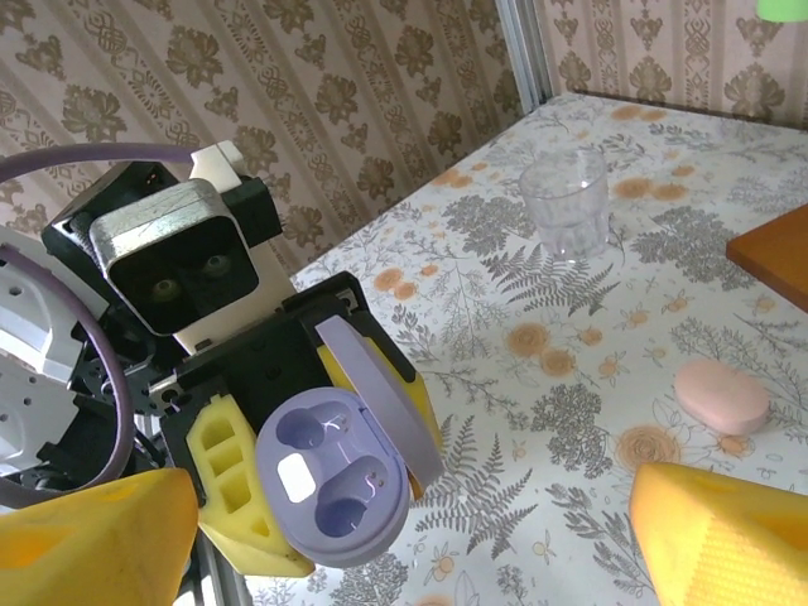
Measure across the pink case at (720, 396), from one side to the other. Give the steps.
True size ≈ 4.5 cm
Edge pixels: (707, 426), (734, 369)
Size in the image = √((734 − 707)² + (426 − 369)²) = 63 px
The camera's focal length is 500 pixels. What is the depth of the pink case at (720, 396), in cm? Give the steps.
Depth = focal length × true size / size in the image = 500 × 4.5 / 63 = 35.7 cm
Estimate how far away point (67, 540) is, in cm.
6.8
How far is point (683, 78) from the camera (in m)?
0.623
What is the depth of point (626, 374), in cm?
40.2
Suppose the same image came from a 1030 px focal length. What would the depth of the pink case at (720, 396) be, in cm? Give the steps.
Depth = focal length × true size / size in the image = 1030 × 4.5 / 63 = 73.6 cm
